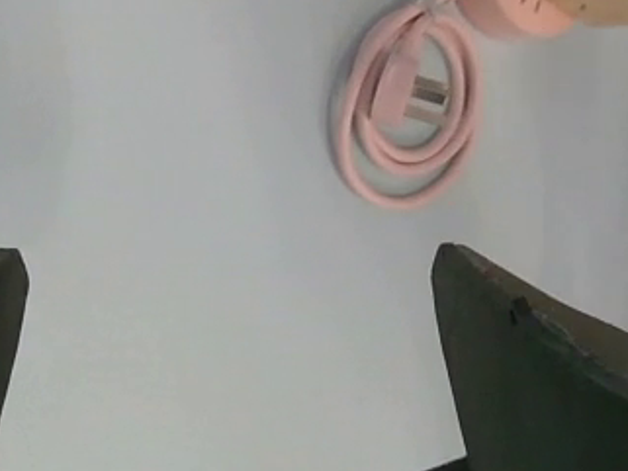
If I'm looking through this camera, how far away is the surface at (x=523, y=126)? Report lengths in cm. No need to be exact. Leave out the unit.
48
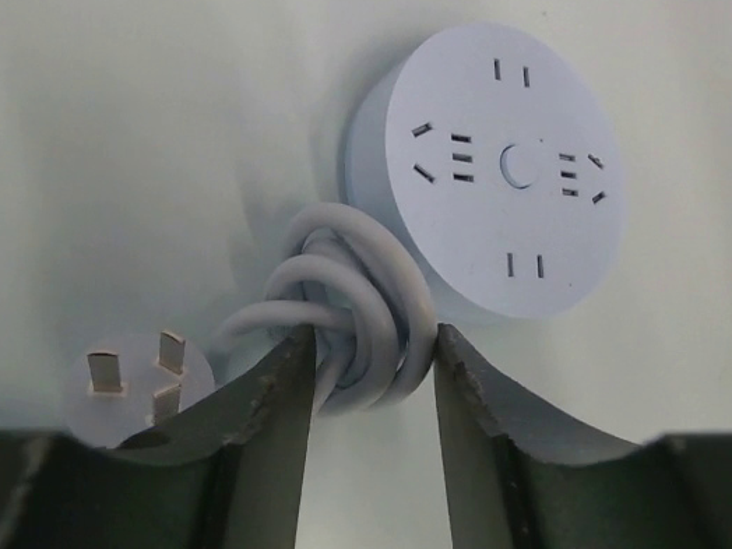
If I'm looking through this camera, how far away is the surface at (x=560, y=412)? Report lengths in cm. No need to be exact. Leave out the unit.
9
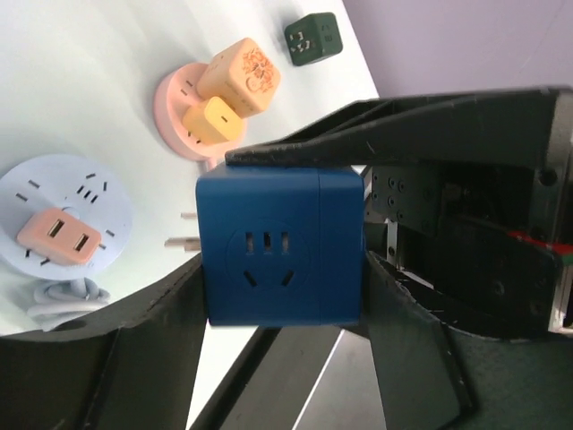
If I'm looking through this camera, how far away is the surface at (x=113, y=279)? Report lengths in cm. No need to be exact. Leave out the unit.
33
